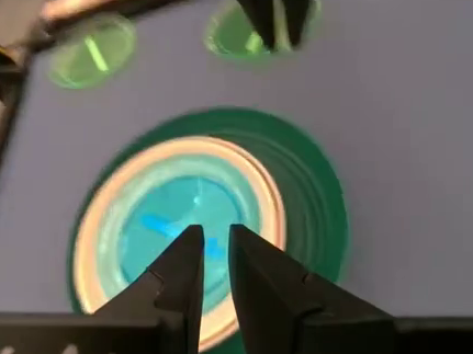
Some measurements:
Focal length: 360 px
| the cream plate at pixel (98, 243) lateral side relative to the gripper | left |
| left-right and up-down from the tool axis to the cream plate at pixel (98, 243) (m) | left 0.09, down 0.11 |
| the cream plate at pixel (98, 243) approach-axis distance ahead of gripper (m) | 0.20 |
